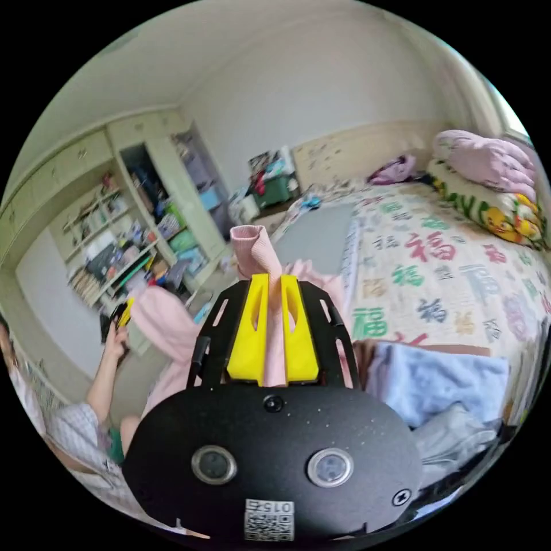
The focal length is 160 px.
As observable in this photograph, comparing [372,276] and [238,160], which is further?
[238,160]

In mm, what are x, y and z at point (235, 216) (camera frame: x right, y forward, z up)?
(-779, 3072, 1291)

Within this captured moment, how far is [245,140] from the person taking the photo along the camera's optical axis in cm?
260.1

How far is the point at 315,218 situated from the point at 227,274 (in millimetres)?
2284

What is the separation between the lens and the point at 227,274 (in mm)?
3365

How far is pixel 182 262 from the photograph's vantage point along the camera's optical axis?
252.5cm

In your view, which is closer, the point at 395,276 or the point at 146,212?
the point at 395,276

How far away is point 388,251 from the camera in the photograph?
0.79m

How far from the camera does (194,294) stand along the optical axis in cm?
322.3

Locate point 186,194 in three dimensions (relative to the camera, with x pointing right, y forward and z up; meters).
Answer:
(-1.992, 3.036, 1.948)

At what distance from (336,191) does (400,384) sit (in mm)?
2446

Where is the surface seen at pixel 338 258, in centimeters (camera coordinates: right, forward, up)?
(40.2, 94.9, 13.5)

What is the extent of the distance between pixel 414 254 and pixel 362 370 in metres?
0.71

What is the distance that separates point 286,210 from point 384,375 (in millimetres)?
2646

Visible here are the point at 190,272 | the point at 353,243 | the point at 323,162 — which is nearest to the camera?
the point at 353,243

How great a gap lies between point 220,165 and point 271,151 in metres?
1.37

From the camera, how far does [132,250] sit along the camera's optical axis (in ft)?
7.66

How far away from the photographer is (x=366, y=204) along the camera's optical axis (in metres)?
1.46

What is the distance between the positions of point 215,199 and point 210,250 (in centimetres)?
140.7

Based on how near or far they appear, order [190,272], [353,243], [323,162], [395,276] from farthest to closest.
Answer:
[190,272]
[323,162]
[353,243]
[395,276]

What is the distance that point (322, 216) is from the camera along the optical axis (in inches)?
65.00

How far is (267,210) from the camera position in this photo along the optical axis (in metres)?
2.92

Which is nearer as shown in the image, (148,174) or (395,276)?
(395,276)
